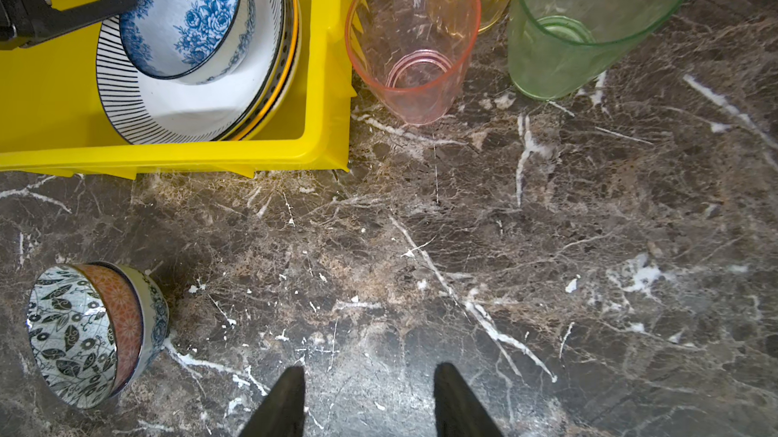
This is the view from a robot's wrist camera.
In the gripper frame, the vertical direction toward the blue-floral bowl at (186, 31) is up.
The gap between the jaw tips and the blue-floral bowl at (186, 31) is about 12.3 inches.
